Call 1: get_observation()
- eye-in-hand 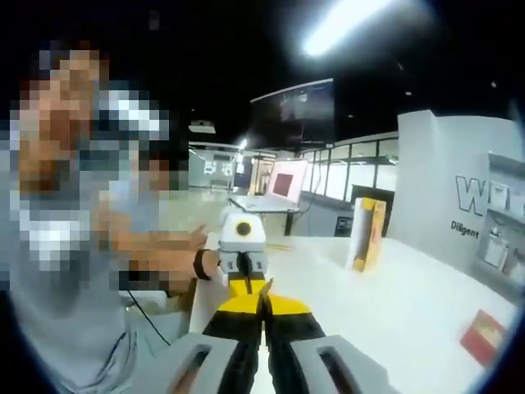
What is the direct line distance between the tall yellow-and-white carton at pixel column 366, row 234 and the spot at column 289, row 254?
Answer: I'd say 0.28 meters.
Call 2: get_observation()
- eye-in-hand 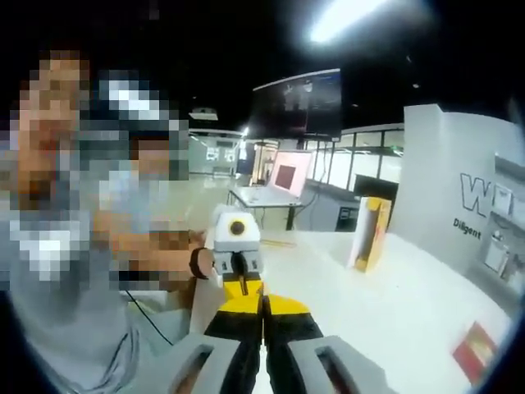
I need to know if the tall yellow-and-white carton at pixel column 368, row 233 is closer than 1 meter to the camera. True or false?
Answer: true
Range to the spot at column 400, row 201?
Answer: About 2.28 meters from the camera.
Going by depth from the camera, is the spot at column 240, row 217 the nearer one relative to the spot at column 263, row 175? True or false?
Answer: true
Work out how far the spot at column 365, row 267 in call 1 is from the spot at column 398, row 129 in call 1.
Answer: Around 3.05 meters, point to point.
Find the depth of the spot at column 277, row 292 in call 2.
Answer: The spot at column 277, row 292 in call 2 sits about 0.39 meters away.
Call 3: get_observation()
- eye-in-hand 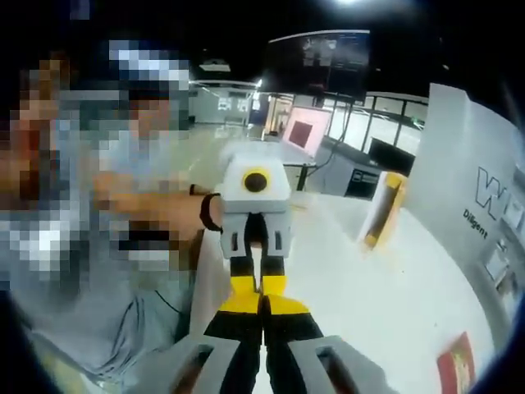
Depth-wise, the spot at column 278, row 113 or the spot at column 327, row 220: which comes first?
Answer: the spot at column 327, row 220
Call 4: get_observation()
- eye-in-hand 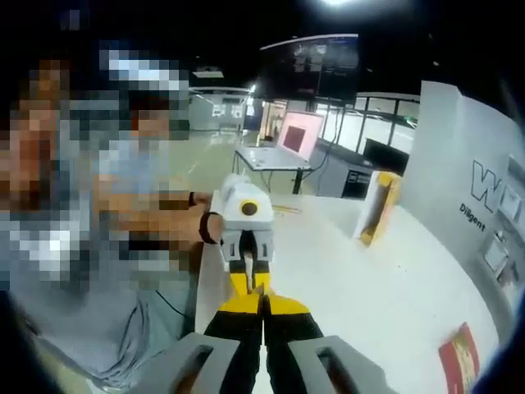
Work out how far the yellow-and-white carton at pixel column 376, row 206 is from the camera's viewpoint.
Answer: The depth is 0.47 meters.
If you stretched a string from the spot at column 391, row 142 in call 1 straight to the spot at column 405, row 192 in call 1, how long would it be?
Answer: I get 1.21 meters.
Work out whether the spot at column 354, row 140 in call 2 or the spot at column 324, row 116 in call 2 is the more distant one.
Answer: The spot at column 354, row 140 in call 2 is deeper.
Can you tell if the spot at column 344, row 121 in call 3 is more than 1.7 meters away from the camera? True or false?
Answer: true
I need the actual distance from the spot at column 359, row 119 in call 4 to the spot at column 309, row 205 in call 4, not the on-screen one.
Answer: 4.08 meters
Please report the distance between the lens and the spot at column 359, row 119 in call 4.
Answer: Roughly 3.33 meters.
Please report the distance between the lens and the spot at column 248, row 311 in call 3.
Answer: Somewhere near 0.08 meters.
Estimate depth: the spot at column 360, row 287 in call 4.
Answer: Maybe 0.36 meters.
